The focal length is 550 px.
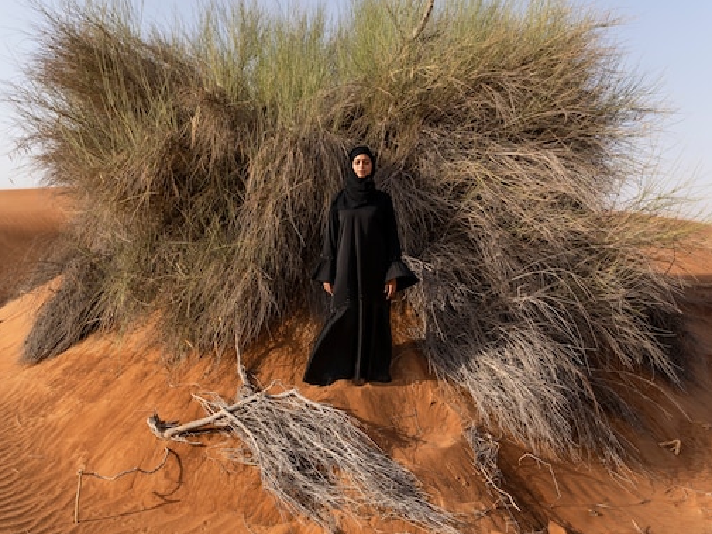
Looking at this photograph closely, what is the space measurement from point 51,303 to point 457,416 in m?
4.40

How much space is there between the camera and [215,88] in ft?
15.8

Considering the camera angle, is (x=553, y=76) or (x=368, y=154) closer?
(x=368, y=154)

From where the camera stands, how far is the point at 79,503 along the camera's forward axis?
11.7 feet

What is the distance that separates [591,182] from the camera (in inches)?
186

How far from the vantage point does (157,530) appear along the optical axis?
3.31 m

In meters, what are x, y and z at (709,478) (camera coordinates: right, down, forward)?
(2.61, 1.56, 4.14)

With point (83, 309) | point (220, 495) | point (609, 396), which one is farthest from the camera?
point (83, 309)

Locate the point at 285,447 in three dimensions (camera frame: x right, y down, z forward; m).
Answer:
(-0.45, 1.14, 3.44)

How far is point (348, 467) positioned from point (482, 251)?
2011mm

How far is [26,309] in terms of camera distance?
7217mm

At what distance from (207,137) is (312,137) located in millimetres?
863

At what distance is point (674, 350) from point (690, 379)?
12.3 inches

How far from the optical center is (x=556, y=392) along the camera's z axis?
3.88m

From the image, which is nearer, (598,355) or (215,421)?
(215,421)

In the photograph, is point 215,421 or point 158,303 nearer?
point 215,421

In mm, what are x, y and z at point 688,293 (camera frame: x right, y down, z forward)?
(5555, 449, 9357)

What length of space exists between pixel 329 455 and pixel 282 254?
5.43ft

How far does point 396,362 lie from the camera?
13.8ft

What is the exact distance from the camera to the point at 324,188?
14.9ft

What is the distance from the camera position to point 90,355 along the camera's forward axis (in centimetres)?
502

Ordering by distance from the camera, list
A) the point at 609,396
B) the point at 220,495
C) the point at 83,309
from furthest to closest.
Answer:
the point at 83,309
the point at 609,396
the point at 220,495

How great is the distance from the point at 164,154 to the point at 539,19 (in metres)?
3.78
